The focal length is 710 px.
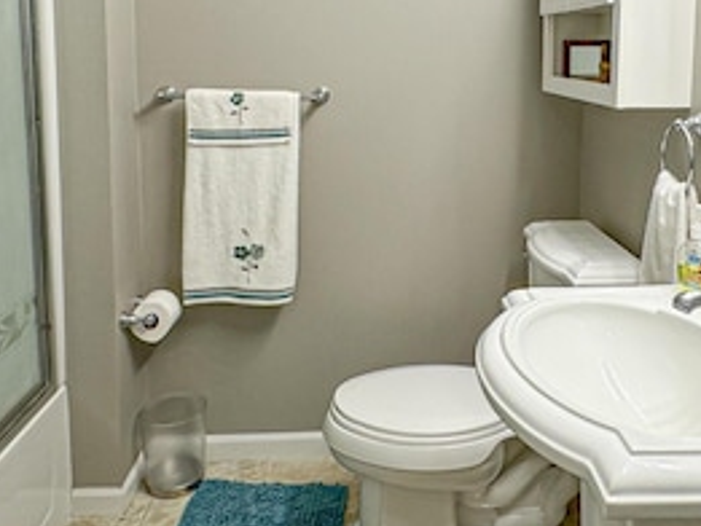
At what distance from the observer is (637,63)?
4.40 feet

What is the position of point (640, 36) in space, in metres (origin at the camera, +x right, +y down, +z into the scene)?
(0.59, -0.46, 1.33)

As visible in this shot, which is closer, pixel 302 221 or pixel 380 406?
pixel 380 406

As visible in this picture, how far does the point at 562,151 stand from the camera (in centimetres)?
207

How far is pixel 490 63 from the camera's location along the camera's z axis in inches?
78.3

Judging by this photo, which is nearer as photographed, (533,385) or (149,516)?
(533,385)

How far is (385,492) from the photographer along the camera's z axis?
1.83 metres

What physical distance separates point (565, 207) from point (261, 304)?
95 cm

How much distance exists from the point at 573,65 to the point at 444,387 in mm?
873

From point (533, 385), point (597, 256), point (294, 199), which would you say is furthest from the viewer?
point (294, 199)

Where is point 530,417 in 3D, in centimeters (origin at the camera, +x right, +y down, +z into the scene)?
(22, 18, 89)

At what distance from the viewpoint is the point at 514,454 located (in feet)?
6.13

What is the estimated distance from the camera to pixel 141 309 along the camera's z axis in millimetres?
2073

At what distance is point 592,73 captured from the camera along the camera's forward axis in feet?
4.96

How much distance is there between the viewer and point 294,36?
197 cm

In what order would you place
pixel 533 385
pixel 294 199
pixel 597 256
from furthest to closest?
1. pixel 294 199
2. pixel 597 256
3. pixel 533 385

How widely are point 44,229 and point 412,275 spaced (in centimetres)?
102

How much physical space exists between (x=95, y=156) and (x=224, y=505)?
1.01 metres

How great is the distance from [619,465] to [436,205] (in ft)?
4.56

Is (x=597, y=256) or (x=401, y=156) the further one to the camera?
(x=401, y=156)

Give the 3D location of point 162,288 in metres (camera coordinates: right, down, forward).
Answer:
(-0.55, 0.05, 2.23)

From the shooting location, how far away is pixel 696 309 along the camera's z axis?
117cm

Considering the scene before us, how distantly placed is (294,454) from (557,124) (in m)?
1.29
